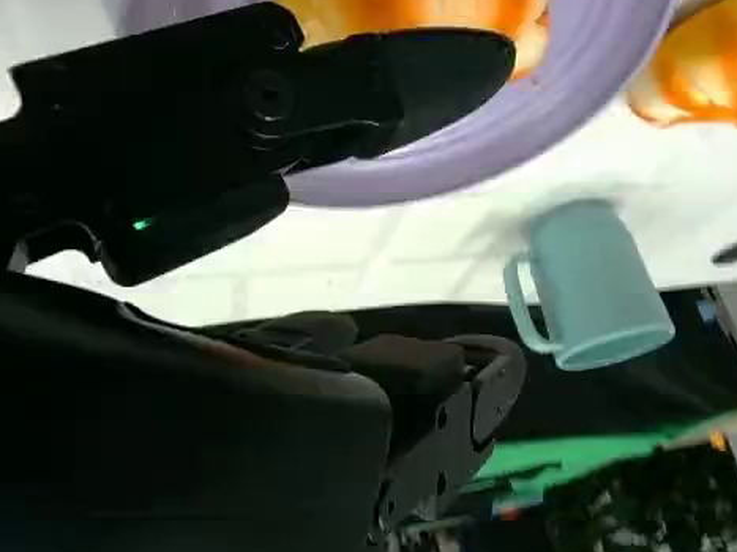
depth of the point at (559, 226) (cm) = 40.2
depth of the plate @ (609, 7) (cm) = 23.2
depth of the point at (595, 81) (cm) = 25.9
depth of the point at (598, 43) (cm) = 24.8
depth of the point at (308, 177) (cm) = 29.3
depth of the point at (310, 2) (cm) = 17.5
